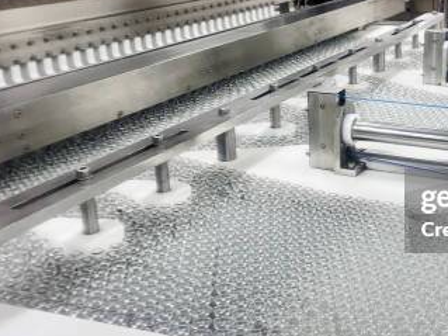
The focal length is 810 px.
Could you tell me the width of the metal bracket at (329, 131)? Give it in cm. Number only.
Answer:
4.7
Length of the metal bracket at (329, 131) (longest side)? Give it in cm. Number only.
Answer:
11.8
